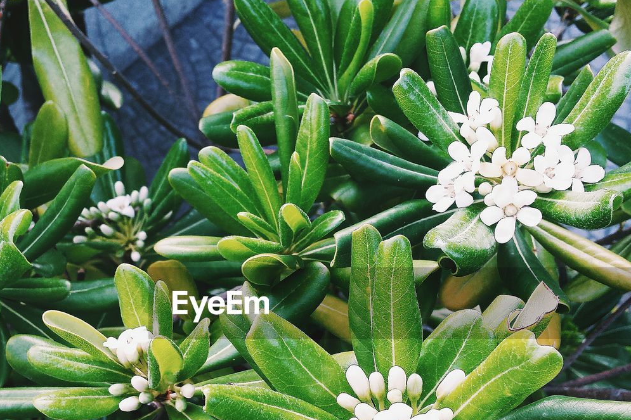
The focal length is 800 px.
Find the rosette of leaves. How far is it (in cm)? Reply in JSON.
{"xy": [514, 108], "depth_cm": 36.6}
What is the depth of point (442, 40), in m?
0.38
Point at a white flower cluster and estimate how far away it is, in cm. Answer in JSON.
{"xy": [510, 171], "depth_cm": 35.6}
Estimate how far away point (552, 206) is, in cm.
34.8
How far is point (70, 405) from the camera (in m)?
0.35
